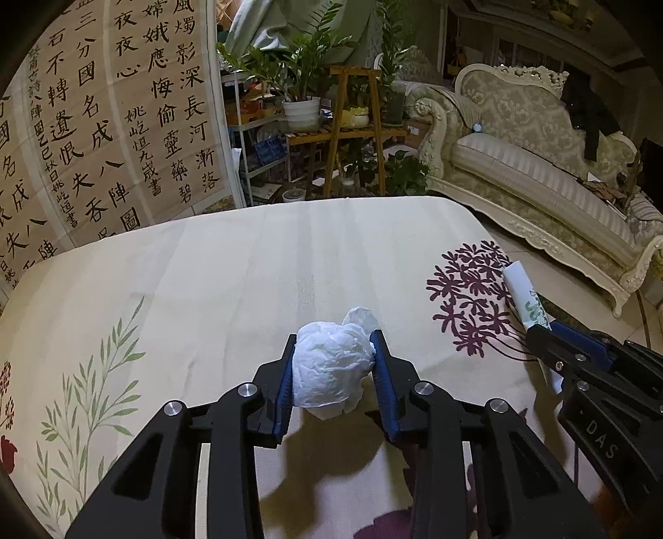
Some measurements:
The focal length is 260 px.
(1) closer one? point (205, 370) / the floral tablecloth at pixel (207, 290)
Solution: The closer one is point (205, 370).
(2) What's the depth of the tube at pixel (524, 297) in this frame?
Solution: Somewhere near 13.3 cm.
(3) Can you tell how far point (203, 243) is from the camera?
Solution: Approximately 21.6 cm.
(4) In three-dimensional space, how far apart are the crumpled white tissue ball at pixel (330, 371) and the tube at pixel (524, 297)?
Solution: It comes to 13.6 cm.
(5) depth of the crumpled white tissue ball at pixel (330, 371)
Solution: 8.8 cm from the camera.
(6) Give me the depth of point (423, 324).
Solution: Point (423, 324) sits about 15.6 cm away.
